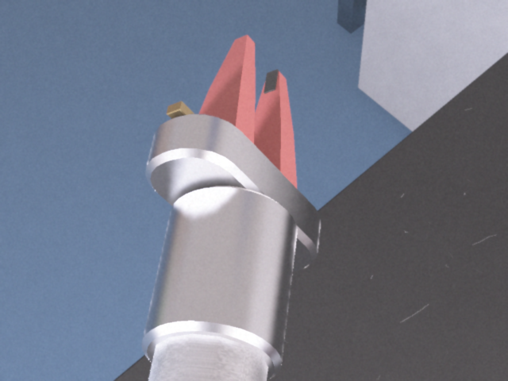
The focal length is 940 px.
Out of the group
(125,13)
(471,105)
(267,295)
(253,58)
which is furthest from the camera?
(125,13)

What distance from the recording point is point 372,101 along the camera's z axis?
184.8 cm

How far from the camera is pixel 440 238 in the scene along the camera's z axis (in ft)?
2.572

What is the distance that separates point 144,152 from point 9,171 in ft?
0.845

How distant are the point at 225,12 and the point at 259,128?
1.494 meters

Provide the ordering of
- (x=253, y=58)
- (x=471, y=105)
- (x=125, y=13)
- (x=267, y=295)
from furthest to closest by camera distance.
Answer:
1. (x=125, y=13)
2. (x=471, y=105)
3. (x=253, y=58)
4. (x=267, y=295)

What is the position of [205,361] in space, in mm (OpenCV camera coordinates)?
(-21, 72, 400)

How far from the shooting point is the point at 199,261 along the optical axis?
1.389 ft

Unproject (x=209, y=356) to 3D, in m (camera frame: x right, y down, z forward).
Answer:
(-0.019, 0.071, 0.401)

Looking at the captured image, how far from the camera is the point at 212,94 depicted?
50.0 centimetres

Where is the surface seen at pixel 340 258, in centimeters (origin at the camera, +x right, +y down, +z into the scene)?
(7.1, 5.6, 77.8)

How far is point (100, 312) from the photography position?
1.639m

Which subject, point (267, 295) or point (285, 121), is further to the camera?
point (285, 121)

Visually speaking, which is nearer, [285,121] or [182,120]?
[182,120]

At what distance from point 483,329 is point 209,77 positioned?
122.9cm

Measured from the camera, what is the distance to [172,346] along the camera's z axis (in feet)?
1.344

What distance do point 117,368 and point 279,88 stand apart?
1134mm

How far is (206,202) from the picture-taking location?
0.443m

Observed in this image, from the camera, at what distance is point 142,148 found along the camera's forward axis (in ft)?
5.939

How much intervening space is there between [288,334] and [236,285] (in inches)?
13.31

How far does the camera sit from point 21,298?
5.436 feet

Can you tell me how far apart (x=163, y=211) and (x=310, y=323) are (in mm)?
1013
